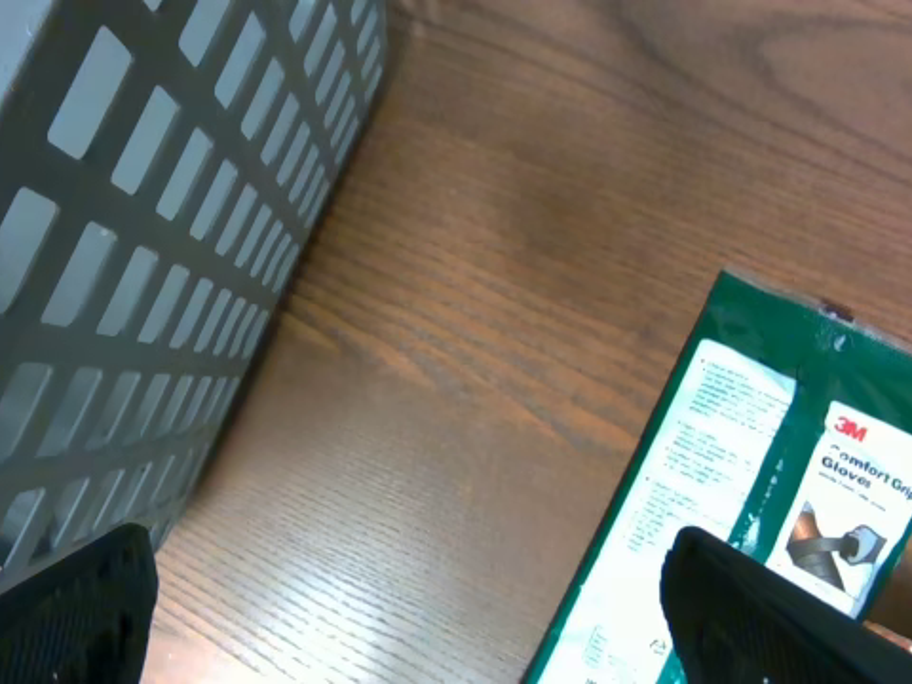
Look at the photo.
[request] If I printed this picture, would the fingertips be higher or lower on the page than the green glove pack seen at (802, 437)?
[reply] Lower
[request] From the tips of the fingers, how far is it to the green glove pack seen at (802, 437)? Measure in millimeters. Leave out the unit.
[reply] 295
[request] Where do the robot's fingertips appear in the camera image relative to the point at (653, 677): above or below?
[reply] Above
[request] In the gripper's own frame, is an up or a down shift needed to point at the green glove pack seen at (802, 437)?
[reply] down
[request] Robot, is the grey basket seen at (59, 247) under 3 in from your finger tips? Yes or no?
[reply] No
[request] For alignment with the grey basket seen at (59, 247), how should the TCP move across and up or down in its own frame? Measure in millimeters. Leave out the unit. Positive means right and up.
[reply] -74, 32
